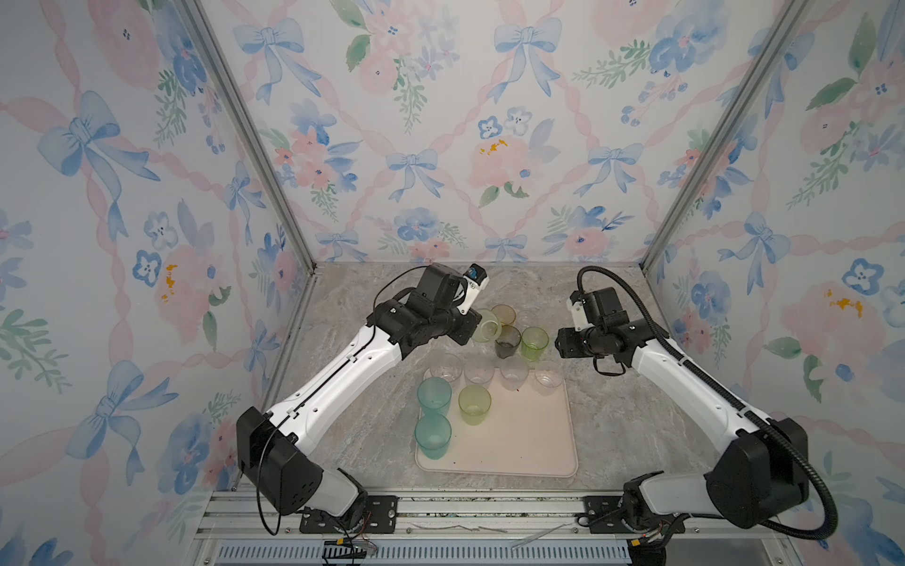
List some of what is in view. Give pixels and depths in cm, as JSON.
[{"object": "short frosted clear cup", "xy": [514, 370], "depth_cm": 94.9}, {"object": "tall frosted clear cup", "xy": [479, 369], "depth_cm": 93.6}, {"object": "bright green glass", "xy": [531, 343], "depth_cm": 102.9}, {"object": "small clear glass", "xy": [547, 375], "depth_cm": 94.7}]
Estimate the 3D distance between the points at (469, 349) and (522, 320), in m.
0.19
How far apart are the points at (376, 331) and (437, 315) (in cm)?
12.8
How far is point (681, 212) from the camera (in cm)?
108.2
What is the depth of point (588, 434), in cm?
87.5
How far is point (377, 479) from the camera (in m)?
0.81
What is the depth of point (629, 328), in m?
0.60
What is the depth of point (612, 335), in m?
0.61
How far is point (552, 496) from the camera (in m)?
0.79
